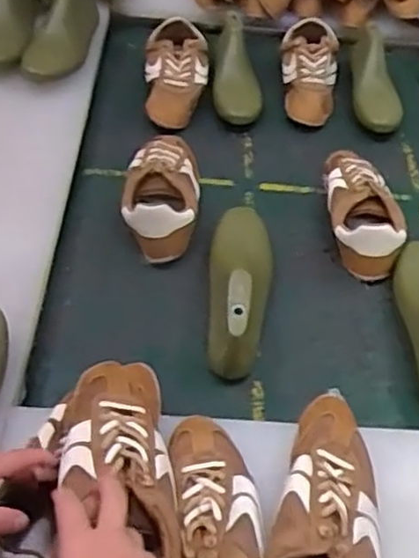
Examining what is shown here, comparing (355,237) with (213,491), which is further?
(355,237)

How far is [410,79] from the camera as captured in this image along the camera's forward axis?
1.203 meters

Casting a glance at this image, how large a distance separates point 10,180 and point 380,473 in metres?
0.609

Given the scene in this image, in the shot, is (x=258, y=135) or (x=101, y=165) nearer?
(x=101, y=165)

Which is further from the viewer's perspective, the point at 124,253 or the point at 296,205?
the point at 296,205

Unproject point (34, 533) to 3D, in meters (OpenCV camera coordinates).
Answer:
(-0.158, 0.230, 0.616)

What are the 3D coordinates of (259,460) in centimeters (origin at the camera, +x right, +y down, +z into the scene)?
(5.2, 19.0, 70.6)

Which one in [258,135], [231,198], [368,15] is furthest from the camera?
[368,15]

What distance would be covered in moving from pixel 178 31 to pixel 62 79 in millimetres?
240

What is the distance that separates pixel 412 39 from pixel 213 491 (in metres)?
0.996

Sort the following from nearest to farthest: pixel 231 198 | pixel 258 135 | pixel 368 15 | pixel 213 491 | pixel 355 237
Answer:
pixel 213 491 < pixel 355 237 < pixel 231 198 < pixel 258 135 < pixel 368 15

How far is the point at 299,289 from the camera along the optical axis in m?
0.894

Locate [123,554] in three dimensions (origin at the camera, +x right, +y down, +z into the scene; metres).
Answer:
(-0.057, 0.183, 0.453)

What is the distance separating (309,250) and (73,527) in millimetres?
569

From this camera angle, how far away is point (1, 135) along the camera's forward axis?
94.4 centimetres

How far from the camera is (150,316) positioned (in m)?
0.845

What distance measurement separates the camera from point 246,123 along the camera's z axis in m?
1.080

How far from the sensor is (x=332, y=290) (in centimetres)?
89.2

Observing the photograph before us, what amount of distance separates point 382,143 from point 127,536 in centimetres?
83.5

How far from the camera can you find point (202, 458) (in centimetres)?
63.6

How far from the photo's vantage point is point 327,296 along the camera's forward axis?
0.885 meters

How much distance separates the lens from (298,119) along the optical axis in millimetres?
1090

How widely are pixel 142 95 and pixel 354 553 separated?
0.772m
